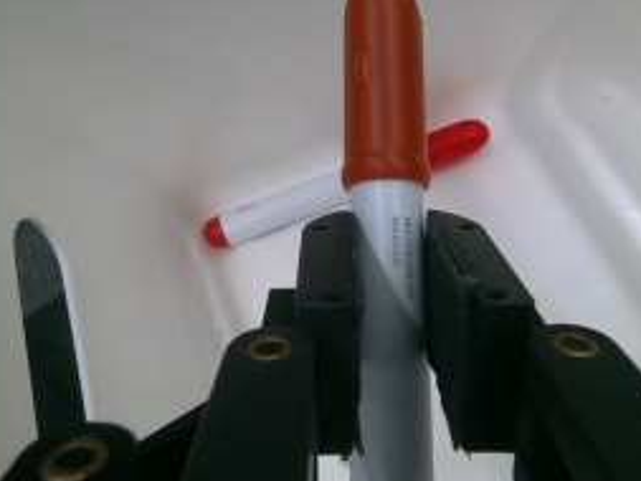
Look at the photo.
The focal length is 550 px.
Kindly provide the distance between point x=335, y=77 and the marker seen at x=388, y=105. 12.3 cm
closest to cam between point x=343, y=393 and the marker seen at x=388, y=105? point x=343, y=393
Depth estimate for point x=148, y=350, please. 19.4 cm
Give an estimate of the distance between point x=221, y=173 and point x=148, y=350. 8.2 cm
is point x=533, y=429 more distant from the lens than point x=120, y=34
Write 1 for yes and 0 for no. 0
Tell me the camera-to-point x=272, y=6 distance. 17.3 cm
